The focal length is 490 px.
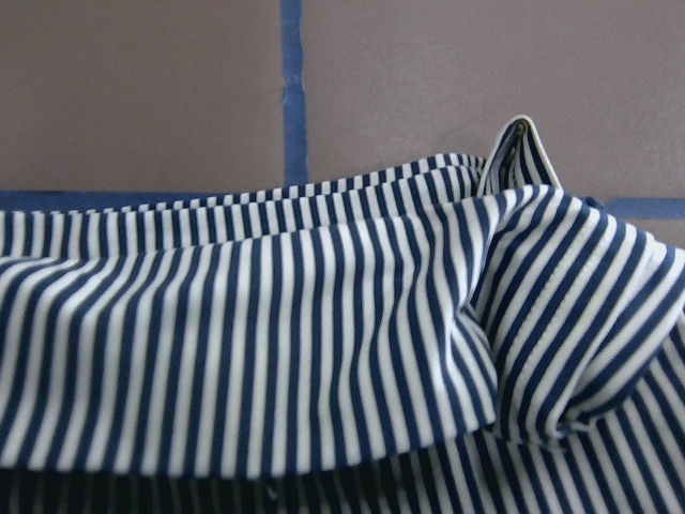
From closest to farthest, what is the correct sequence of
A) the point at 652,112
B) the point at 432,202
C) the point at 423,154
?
the point at 432,202, the point at 423,154, the point at 652,112

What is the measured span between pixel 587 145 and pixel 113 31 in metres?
0.22

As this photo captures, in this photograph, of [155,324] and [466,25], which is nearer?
[155,324]

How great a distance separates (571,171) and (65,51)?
0.743 feet

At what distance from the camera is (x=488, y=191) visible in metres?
0.19

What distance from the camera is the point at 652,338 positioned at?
0.497ft

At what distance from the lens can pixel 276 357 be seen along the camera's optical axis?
0.15 m

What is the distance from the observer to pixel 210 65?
8.59 inches

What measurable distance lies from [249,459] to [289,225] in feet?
0.28

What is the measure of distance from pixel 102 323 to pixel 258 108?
0.11 m

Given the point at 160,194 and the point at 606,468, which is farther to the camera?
the point at 160,194

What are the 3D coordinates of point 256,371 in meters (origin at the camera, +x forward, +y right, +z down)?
(0.146, -0.026, 0.034)

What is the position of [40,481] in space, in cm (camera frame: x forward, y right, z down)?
(15.4, -9.5, 7.1)

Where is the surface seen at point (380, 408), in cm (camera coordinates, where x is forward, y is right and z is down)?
(14.1, 1.0, 4.4)

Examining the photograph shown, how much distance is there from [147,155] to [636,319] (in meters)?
0.19

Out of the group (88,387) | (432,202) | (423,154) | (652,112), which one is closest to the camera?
(88,387)

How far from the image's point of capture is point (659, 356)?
16.3 cm

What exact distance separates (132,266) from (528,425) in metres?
0.14

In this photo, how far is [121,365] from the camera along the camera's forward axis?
0.14 m

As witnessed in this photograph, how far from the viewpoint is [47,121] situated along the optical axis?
199 millimetres

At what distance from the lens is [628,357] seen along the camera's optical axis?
0.495ft

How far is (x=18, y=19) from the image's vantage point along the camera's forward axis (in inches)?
8.44

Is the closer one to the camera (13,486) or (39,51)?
(13,486)
